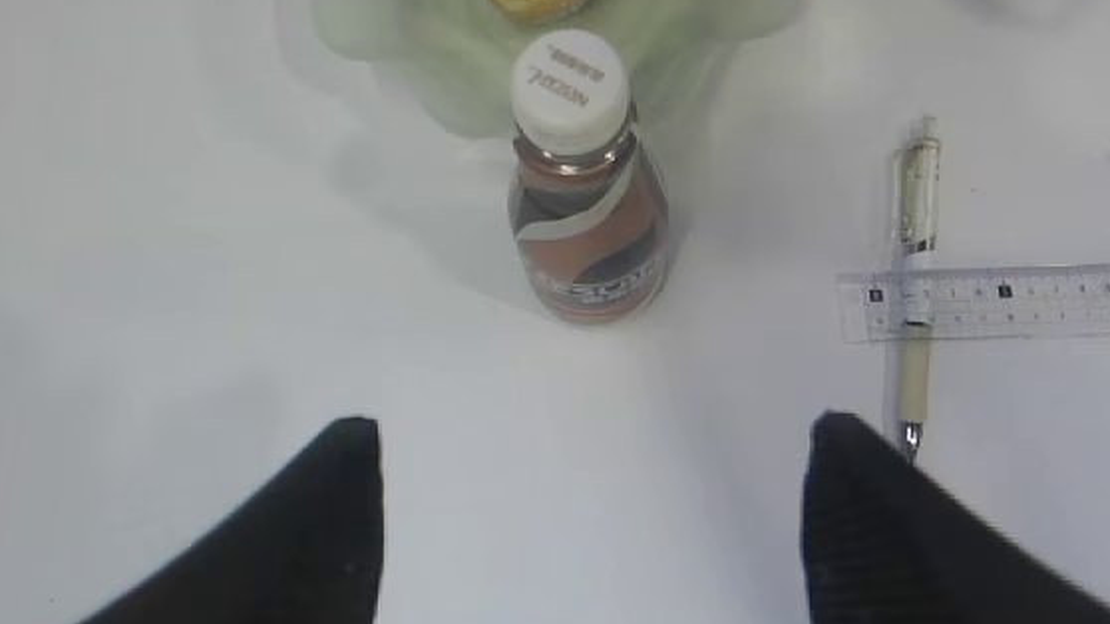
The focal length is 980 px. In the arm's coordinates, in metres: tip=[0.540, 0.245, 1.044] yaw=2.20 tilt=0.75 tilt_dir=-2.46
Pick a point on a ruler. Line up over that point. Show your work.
Ruler: pixel (1097, 299)
Going straight down, the gripper lands at: (619, 574)
Offset right in the picture ≈ 0.192 m
Offset up in the picture ≈ 0.105 m
Picture right, in the arm's axes = (cos(yaw), sin(yaw)) = (cos(2.20), sin(2.20)) = (-0.589, 0.808)
Picture up, in the arm's axes = (-sin(yaw), cos(yaw)) = (-0.808, -0.589)
Move = offset right * picture right + offset up * picture up = 0.192 * (-0.589, 0.808) + 0.105 * (-0.808, -0.589) = (-0.198, 0.093) m
Target = tip + move = (0.540, 0.245) + (-0.198, 0.093) = (0.342, 0.338) m
Distance to move = sqrt((-0.198)^2 + 0.093^2) = 0.219 m
Lined up before the move (within 0.02 m)? 0.219 >= 0.02, so no
